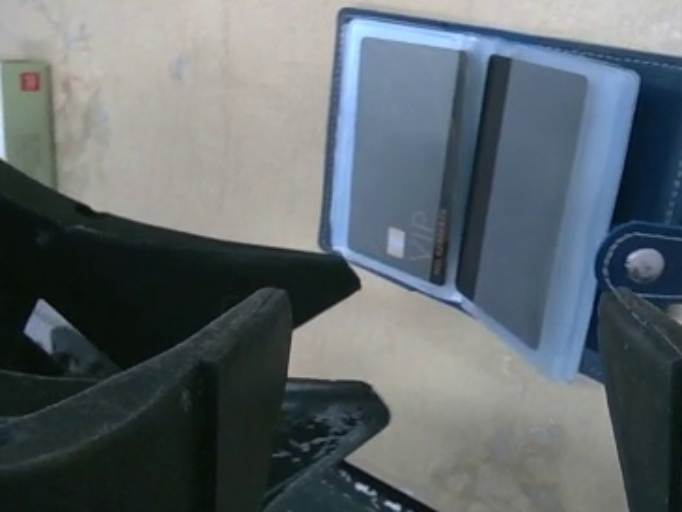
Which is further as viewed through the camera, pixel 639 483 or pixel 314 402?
pixel 314 402

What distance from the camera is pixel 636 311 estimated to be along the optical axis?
0.122 metres

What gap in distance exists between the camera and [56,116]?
558mm

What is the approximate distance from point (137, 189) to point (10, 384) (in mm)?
332

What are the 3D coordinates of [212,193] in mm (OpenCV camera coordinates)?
(-68, -34, 407)

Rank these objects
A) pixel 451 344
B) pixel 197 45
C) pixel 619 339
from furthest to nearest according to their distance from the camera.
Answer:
pixel 197 45 > pixel 451 344 > pixel 619 339

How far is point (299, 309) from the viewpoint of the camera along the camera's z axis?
0.766 feet

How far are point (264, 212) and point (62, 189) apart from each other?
10.34 inches

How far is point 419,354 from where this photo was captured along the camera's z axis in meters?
0.302

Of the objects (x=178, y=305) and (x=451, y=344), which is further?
(x=451, y=344)

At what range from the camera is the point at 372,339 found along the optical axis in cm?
32.4

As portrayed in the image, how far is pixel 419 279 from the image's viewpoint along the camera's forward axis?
0.916ft

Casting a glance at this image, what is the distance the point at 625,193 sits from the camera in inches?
8.19

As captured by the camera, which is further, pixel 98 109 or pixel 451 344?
pixel 98 109

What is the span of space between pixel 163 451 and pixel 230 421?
2.4cm

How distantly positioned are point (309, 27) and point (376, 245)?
10.3 centimetres

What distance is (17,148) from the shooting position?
0.555 metres

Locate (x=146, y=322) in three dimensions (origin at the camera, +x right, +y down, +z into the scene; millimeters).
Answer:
(-57, 19, 230)

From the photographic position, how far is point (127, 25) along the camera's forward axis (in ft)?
1.478

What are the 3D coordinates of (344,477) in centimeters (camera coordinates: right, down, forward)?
(0.3, 10.4, 35.3)

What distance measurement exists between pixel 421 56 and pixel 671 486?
191mm

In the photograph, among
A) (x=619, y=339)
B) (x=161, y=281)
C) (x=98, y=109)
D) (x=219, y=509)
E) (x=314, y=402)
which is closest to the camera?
(x=219, y=509)

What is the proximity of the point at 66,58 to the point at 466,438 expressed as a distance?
396 mm
